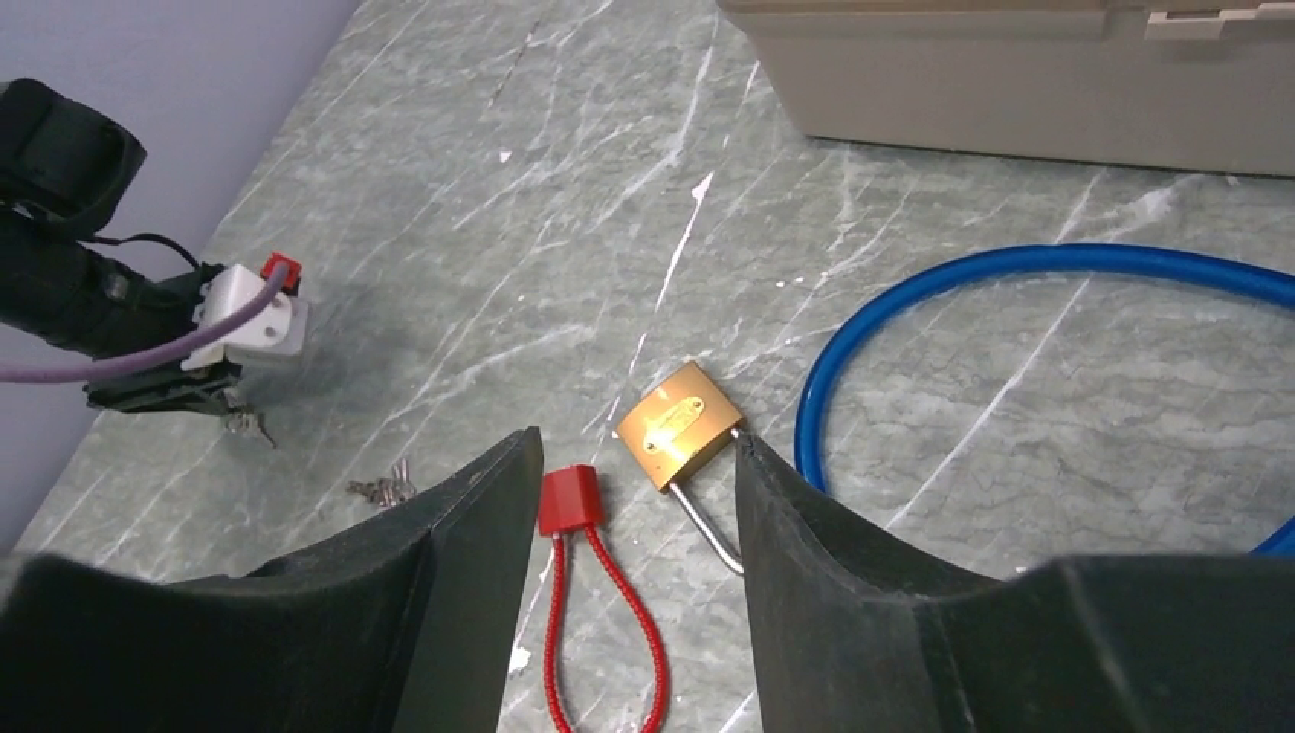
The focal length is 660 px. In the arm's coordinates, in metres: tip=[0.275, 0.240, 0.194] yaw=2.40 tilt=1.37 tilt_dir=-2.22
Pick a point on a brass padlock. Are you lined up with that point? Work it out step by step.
Brass padlock: at (681, 426)
Going straight down, the gripper lands at: (815, 578)
Error right in the image ≈ -0.055 m
Error up in the image ≈ 0.075 m
Image right, in the arm's axes = (cos(yaw), sin(yaw)) = (cos(2.40), sin(2.40)) = (-0.737, 0.675)
Image up, in the arm's axes = (-sin(yaw), cos(yaw)) = (-0.675, -0.737)
Move = error right × image right + error up × image up = -0.055 × (-0.737, 0.675) + 0.075 × (-0.675, -0.737) = (-0.010, -0.092) m
Goal = tip + move = (0.275, 0.240) + (-0.010, -0.092) = (0.265, 0.148) m
Length of the move = √((-0.010)² + (-0.092)²) = 0.093 m
Lined up (within 0.02 m)? 0.093 ≥ 0.02, so no
